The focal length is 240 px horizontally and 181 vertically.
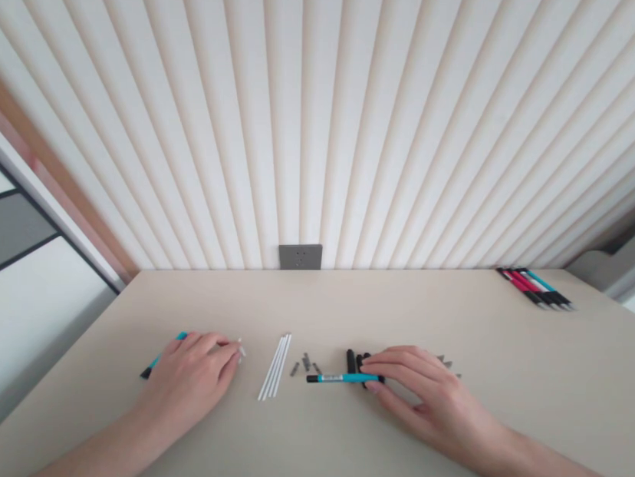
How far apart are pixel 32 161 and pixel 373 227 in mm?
1139

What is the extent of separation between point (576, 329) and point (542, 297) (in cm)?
7.6

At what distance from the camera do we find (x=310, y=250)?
49.5 centimetres

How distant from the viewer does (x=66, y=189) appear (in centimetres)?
34.5

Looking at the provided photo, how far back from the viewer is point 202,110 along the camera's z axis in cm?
72.5

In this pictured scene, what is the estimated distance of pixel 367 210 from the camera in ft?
3.766

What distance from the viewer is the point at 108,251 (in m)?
0.450

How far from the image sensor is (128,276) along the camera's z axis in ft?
1.676

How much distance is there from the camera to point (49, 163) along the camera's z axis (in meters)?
0.312

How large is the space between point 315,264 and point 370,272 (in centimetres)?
12.6

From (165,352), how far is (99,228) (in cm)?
32.8

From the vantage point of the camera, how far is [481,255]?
567 millimetres

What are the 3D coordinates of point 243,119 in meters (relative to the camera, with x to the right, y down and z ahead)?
(-0.244, -0.517, 0.772)

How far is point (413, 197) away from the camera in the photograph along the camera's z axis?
109.5 cm

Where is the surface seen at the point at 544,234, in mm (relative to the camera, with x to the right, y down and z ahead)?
(447, -12, 534)

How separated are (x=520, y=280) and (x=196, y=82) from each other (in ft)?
3.480

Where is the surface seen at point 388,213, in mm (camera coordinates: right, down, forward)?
(328, -156, 1189)
